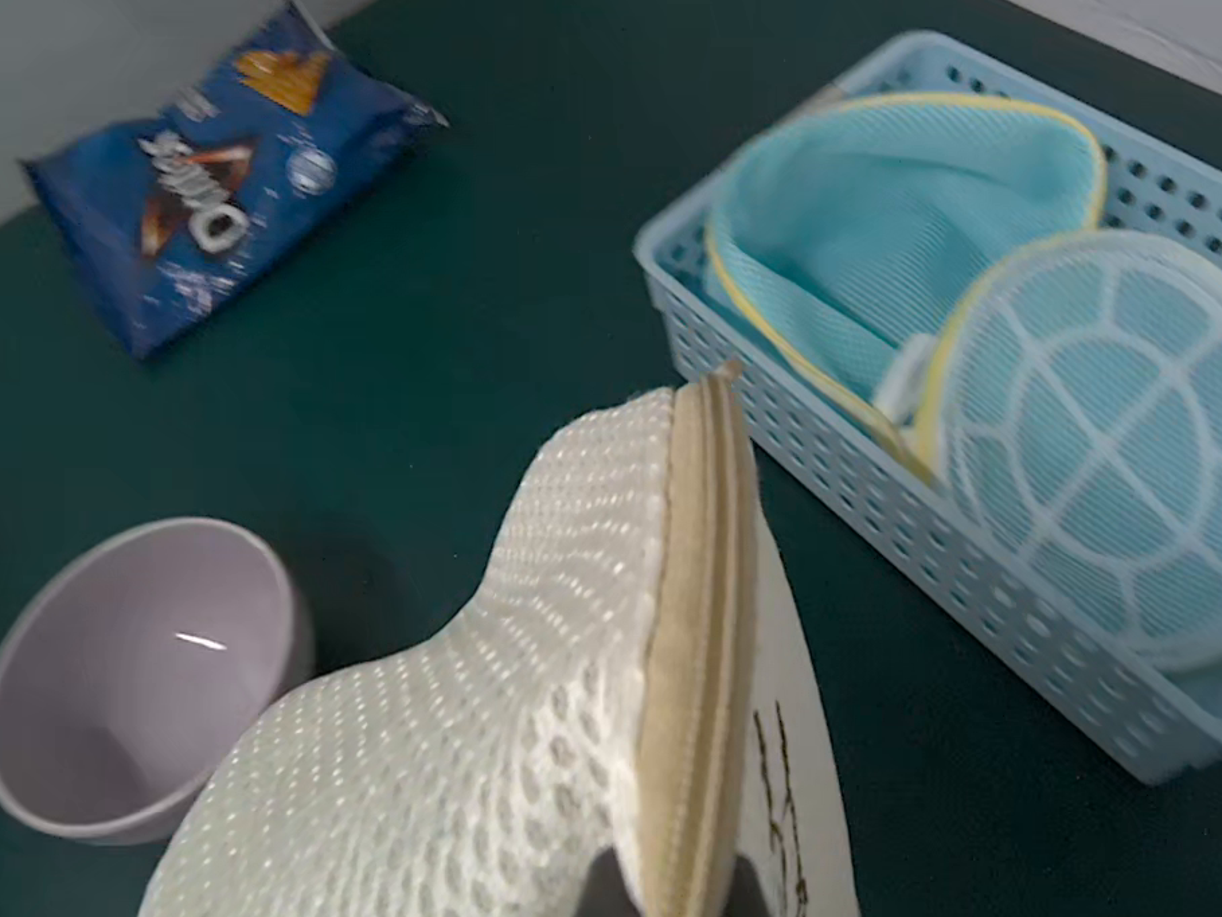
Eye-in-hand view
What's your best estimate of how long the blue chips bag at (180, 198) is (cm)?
about 20.2 centimetres
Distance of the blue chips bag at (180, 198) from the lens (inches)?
about 21.7 inches
